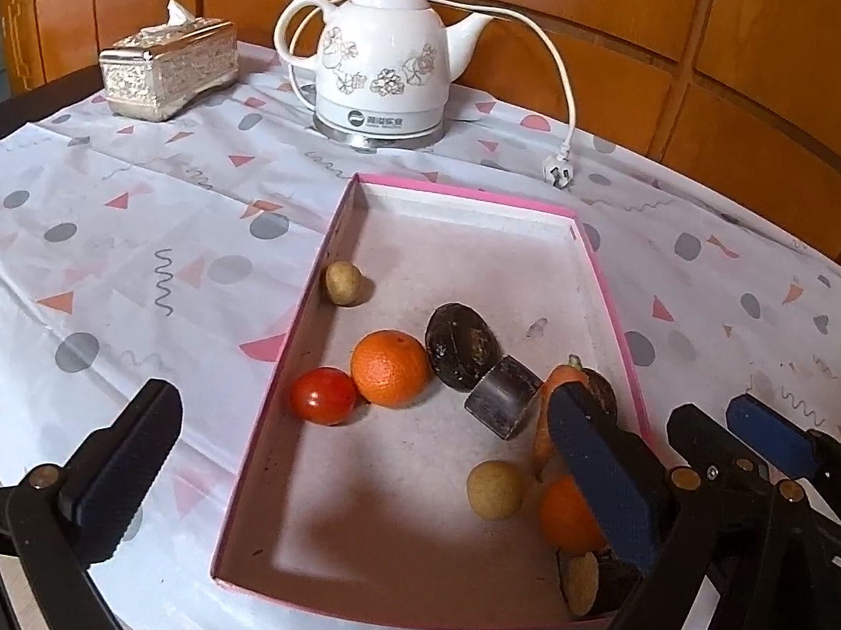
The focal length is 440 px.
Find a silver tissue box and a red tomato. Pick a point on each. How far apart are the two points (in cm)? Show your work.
Silver tissue box: at (167, 68), depth ~ 45.4 cm
Red tomato: at (323, 395), depth ~ 19.1 cm
Gap in the image plane ~ 35.5 cm
Depth gap = 45.4 - 19.1 = 26.3 cm
Total distance = sqrt(gap in the image plane**2 + depth gap**2) = sqrt(35.5**2 + 26.3**2) = 44.2 cm
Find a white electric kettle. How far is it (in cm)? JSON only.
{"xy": [378, 68], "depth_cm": 39.5}
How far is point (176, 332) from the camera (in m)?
0.239
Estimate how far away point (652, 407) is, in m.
0.216
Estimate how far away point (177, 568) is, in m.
0.138
